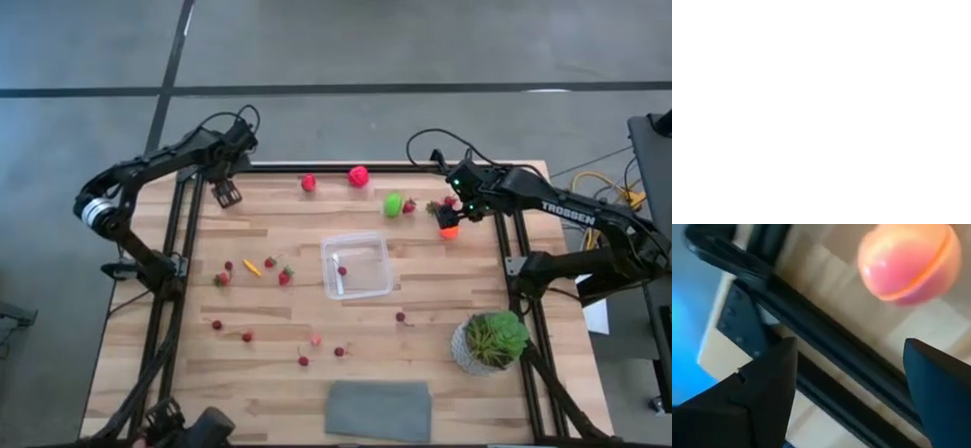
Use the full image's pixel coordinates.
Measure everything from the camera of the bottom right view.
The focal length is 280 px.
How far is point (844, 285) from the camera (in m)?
0.225
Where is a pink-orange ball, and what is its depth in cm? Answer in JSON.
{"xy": [910, 257], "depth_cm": 15.9}
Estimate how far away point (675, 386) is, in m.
2.076
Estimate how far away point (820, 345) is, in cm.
22.8
